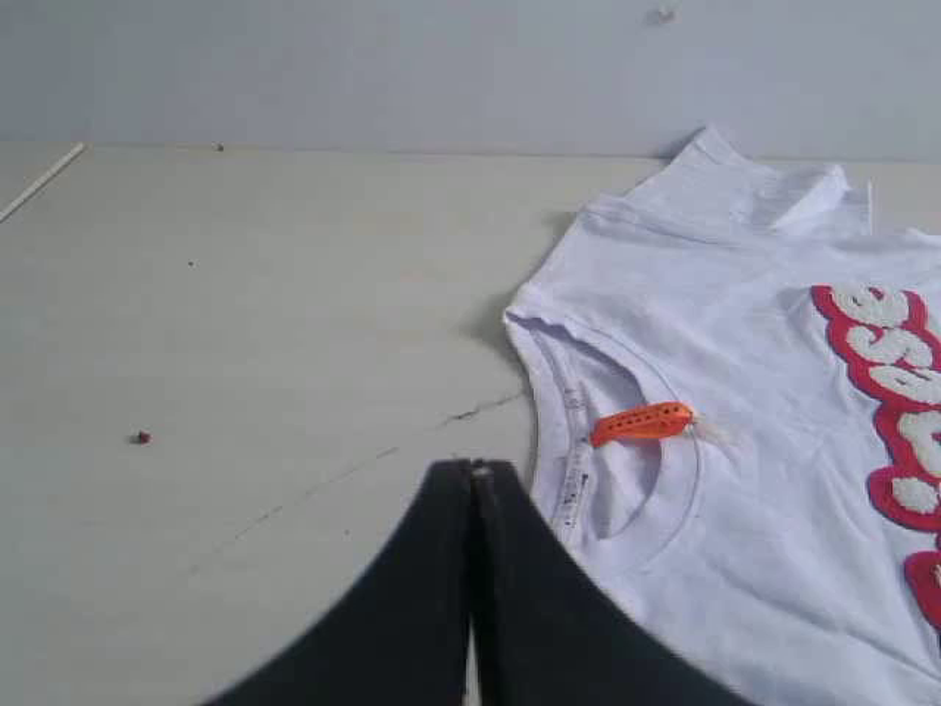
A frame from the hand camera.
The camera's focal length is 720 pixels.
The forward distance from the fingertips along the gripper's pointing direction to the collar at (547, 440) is 22.0 cm.
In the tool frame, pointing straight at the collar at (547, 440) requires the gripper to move down.
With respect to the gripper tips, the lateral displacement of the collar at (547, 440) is 3.9 cm to the right.
